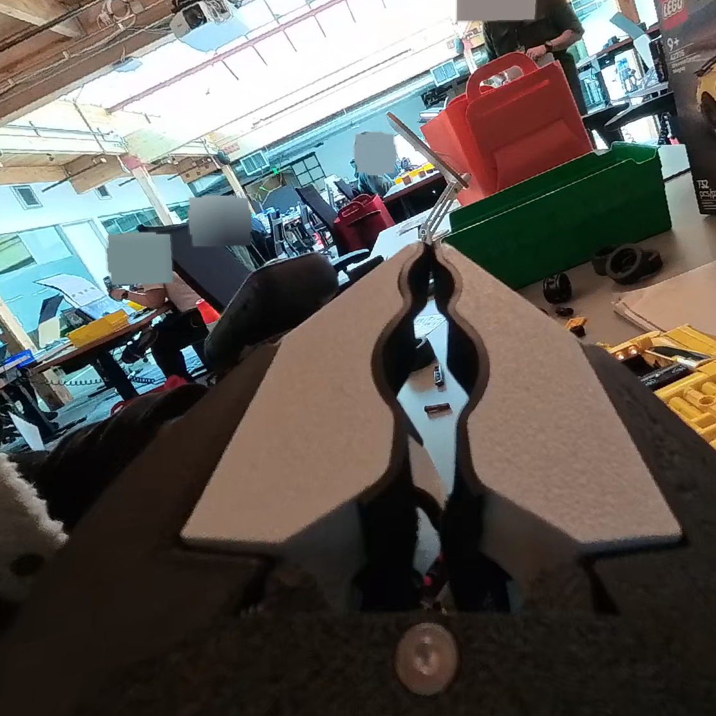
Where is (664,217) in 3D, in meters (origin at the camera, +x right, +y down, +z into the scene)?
(0.375, -0.171, 0.562)

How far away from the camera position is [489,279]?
11.1cm

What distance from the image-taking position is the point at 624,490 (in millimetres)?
67

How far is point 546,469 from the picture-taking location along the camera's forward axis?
0.07 meters

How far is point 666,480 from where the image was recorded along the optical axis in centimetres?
6.7

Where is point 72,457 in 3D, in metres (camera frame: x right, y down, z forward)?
(-0.147, 0.050, 0.314)

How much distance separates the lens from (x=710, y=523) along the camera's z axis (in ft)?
0.20

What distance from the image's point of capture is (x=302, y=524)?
0.229ft

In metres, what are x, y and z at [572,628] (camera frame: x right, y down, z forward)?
(0.022, 0.027, 0.052)

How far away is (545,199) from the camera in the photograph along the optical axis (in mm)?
577

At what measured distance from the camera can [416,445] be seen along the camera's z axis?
0.32 metres

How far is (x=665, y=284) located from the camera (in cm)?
43.7
